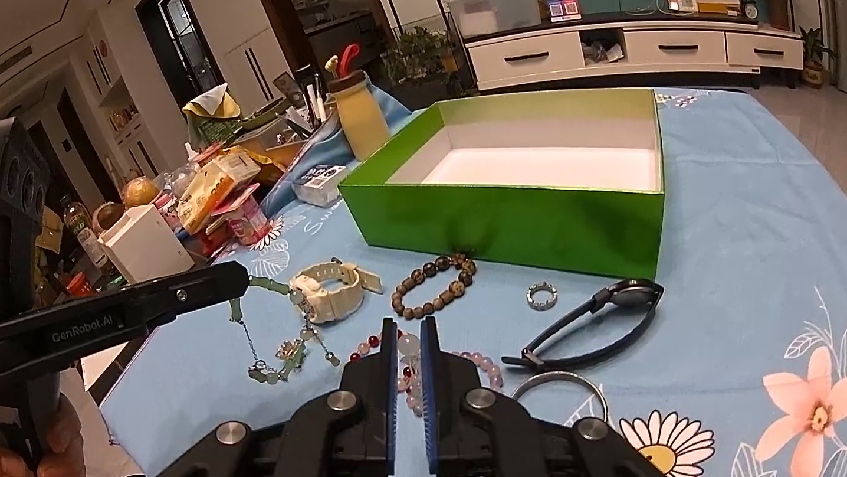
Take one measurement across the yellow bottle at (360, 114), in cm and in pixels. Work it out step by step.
Actual span ≈ 6.6 cm
Edges: (341, 123), (379, 106)
Apparent span = √((379 − 341)² + (123 − 106)²) = 42 px
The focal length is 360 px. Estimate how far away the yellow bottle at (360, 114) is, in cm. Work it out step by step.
Distance = focal length × actual span ÷ apparent span = 360 × 6.6 ÷ 42 = 56.6 cm
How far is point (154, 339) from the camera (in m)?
0.371
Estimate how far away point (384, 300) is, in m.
0.301
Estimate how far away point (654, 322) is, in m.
0.193
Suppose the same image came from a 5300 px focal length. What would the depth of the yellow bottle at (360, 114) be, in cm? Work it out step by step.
Distance = focal length × actual span ÷ apparent span = 5300 × 6.6 ÷ 42 = 832.9 cm
